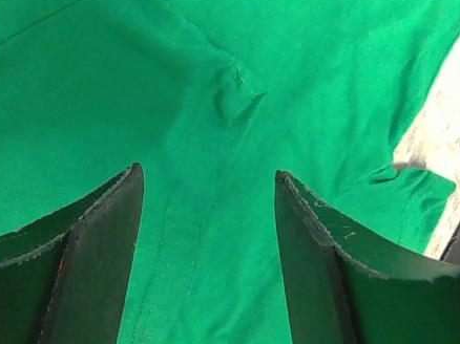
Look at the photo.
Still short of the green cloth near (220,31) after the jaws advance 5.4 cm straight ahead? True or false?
true

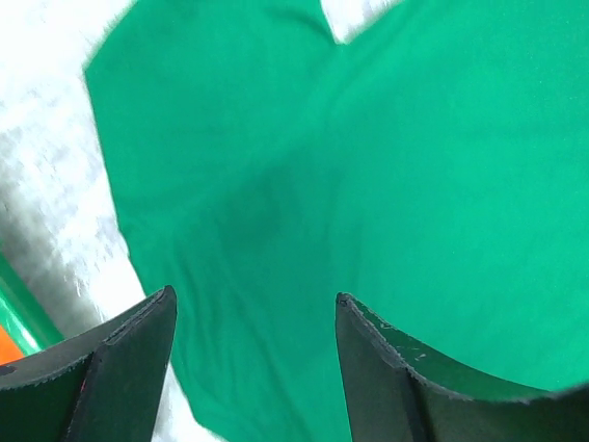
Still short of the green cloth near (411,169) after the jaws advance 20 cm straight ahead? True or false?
false

